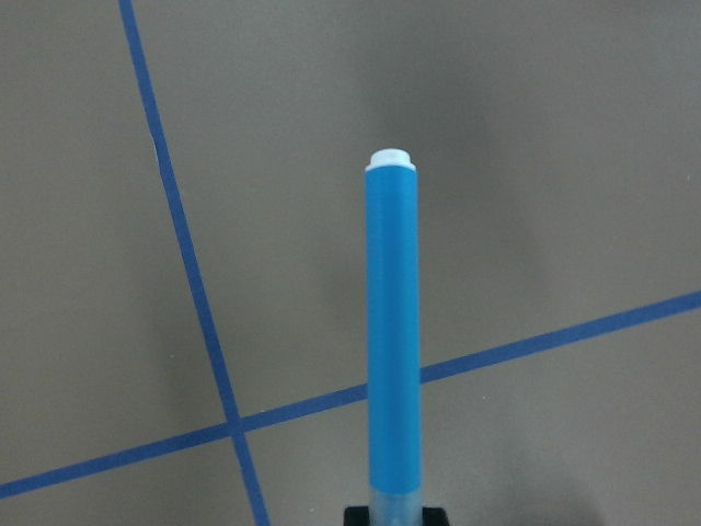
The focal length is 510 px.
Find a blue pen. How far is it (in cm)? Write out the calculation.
Position in the image: (390, 174)
Edge pixels: (368, 338), (418, 337)
Size in pixels = √((418 − 368)² + (338 − 337)²) = 50 px
True size ≈ 1.4 cm
Depth = focal length × true size / size in pixels = 510 × 1.4 / 50 = 14.3 cm
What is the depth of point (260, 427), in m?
0.349
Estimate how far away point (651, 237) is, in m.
0.321
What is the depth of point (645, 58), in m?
0.329
